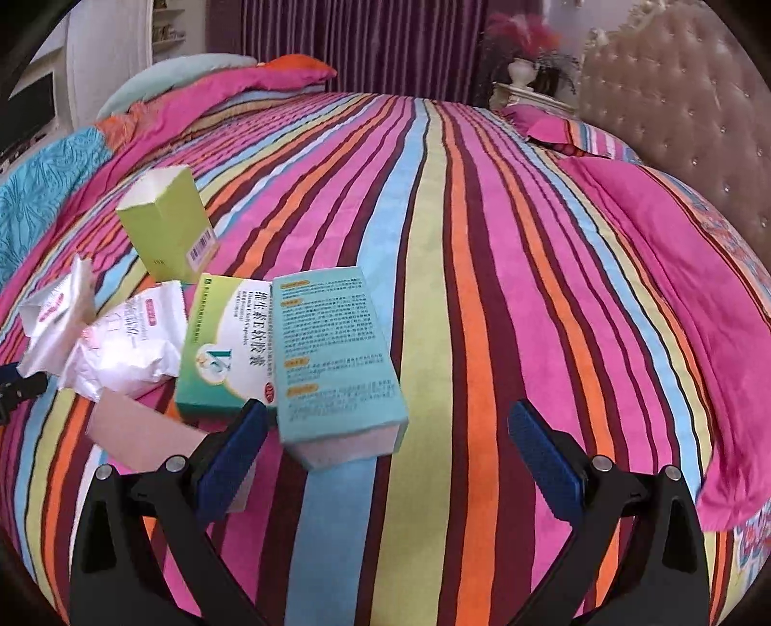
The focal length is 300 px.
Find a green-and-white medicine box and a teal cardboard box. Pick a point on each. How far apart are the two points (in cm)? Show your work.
Green-and-white medicine box: pixel (226, 337), depth ≈ 13.3 cm
Teal cardboard box: pixel (333, 356), depth ≈ 11.3 cm
Difference in the image plane ≈ 6.0 cm
Depth difference = 13.3 − 11.3 = 2.0 cm
Straight-line distance = √(difference in the image plane² + depth difference²) = √(6.0² + 2.0²) = 6.3 cm
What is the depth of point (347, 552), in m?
0.10
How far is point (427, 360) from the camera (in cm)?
17.2
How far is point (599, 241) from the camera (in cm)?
29.9
